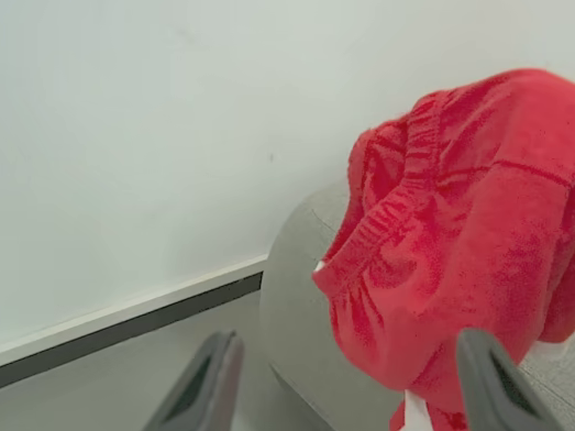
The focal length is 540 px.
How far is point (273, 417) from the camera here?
0.751 m

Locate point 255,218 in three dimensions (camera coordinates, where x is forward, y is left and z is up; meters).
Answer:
(0.922, 0.052, -0.007)

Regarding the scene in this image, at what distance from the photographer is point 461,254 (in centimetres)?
20.4

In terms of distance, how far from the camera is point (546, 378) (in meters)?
0.411

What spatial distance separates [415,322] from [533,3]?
43.79 inches

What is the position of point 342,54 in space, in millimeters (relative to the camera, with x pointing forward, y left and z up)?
(876, -88, 247)

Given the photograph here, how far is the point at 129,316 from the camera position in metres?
0.832

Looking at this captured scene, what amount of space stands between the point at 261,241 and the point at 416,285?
0.735 metres

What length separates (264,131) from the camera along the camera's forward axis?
85.3 centimetres

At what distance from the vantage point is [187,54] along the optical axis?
2.378 feet

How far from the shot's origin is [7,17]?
59.0 cm

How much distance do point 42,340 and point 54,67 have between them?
368mm

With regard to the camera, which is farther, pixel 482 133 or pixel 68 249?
pixel 68 249

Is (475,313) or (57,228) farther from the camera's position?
(57,228)

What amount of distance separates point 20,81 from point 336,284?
50.1cm

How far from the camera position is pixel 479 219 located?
0.657 feet

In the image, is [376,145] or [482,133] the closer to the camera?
[482,133]

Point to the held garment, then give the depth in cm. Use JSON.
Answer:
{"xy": [477, 224], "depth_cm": 20.1}
